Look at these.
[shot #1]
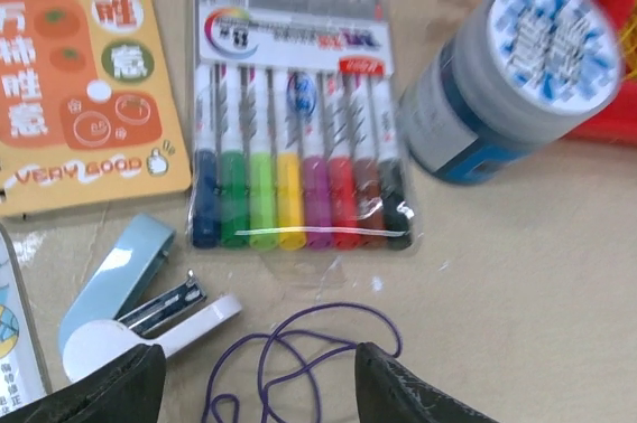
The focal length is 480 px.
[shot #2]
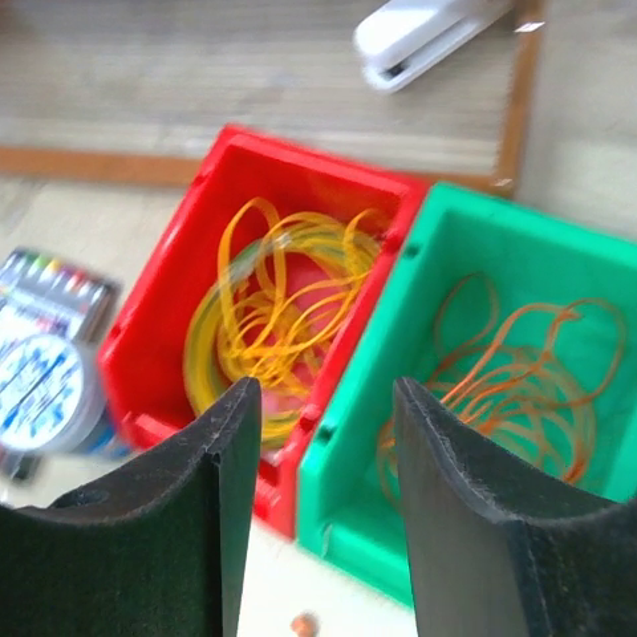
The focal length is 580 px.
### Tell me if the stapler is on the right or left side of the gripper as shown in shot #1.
left

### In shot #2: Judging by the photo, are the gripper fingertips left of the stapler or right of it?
left

